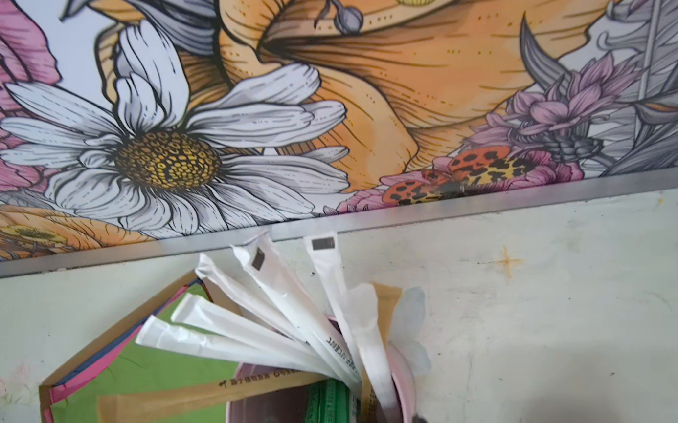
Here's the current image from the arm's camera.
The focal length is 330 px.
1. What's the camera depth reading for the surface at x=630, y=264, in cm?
29.6
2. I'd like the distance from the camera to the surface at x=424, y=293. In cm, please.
33.0
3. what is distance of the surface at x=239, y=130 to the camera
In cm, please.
26.9
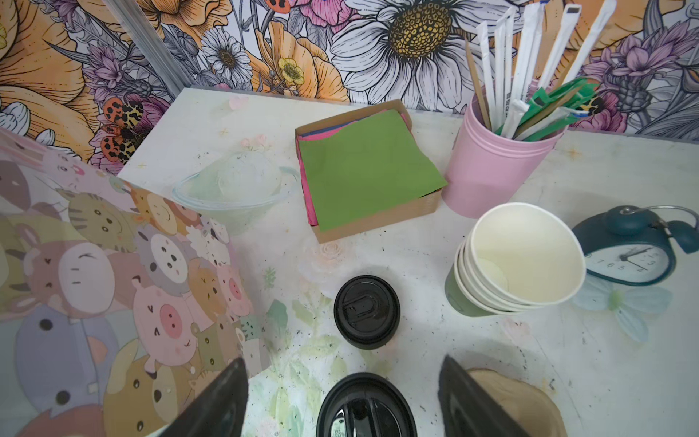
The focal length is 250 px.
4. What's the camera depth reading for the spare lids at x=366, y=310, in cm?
31.4
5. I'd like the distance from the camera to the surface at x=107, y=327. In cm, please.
15.6
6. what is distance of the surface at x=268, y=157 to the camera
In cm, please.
51.9
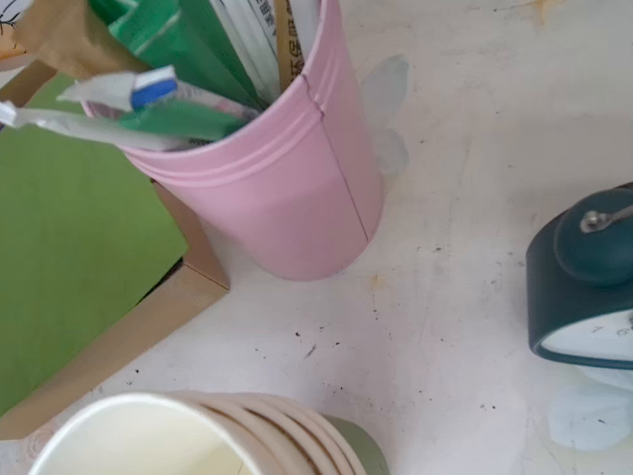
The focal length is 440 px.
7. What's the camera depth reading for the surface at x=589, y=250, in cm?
17.8
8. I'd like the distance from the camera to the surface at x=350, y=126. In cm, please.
19.8
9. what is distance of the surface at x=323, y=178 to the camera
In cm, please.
20.0
